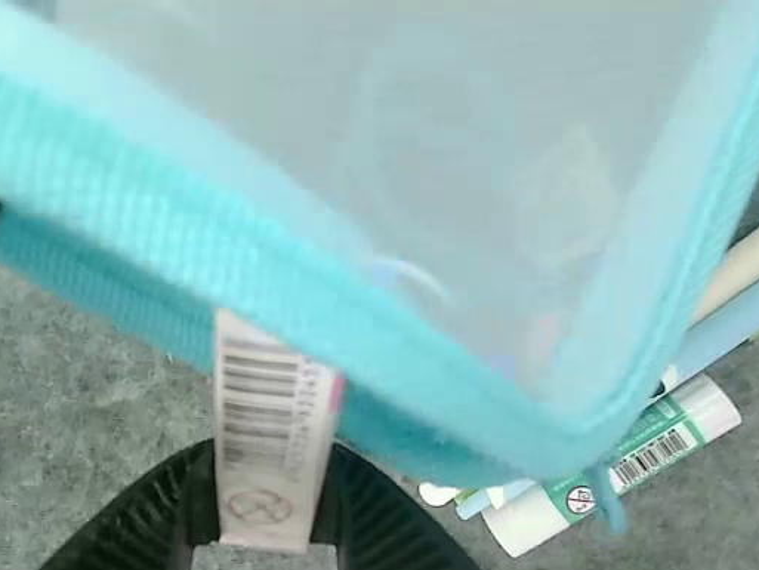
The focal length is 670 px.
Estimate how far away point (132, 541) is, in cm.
10.1
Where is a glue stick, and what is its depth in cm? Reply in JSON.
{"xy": [635, 461], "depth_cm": 20.6}
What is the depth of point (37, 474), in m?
0.226
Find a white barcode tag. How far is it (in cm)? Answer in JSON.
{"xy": [261, 407], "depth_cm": 10.1}
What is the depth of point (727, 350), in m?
0.196
